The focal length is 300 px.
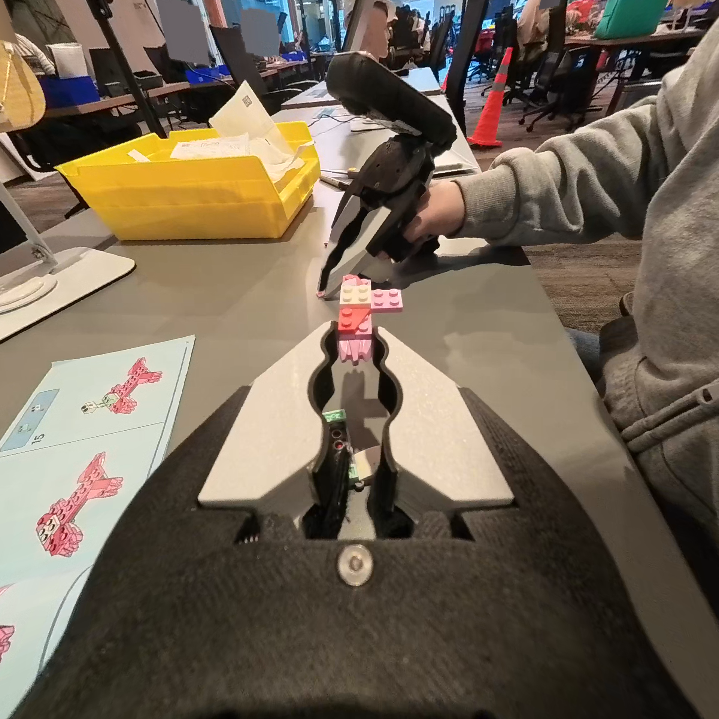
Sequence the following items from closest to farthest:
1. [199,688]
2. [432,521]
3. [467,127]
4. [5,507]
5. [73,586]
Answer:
[199,688], [432,521], [73,586], [5,507], [467,127]

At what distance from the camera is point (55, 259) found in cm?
42.9

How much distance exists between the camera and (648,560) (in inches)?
5.63

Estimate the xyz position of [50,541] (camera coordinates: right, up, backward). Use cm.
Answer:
(-17.1, -10.1, -16.7)

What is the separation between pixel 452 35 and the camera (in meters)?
3.81

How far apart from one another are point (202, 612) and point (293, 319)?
265mm

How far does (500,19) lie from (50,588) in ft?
19.62

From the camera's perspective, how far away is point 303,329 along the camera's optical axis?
0.928 ft

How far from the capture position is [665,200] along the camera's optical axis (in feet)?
0.62

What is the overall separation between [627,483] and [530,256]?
5.796 feet

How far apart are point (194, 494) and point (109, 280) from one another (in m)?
0.43

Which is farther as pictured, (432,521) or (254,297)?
(254,297)

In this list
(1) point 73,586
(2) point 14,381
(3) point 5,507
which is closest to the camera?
(1) point 73,586

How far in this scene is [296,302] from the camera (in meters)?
0.31

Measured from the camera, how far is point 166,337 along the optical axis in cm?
28.9

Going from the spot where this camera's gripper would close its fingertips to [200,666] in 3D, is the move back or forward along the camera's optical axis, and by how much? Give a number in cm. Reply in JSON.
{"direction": "back", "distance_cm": 11.2}

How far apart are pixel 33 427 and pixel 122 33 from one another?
7.58m

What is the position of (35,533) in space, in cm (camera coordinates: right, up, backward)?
(-18.3, -9.9, -17.1)

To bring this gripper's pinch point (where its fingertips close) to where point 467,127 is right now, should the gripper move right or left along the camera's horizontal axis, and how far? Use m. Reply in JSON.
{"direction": "right", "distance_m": 1.266}

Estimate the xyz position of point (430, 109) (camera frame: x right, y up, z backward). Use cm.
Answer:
(5.8, 20.6, -24.8)

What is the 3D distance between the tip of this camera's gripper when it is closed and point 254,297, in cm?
21.5

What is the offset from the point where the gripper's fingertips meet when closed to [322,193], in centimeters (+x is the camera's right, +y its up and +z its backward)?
(-6.7, 28.7, -39.7)

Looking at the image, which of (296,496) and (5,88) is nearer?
(296,496)

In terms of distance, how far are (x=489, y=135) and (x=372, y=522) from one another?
3.75 metres

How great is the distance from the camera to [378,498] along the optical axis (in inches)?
6.76

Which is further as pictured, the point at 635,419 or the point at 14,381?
the point at 14,381

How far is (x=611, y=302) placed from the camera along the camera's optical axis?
129.3 centimetres
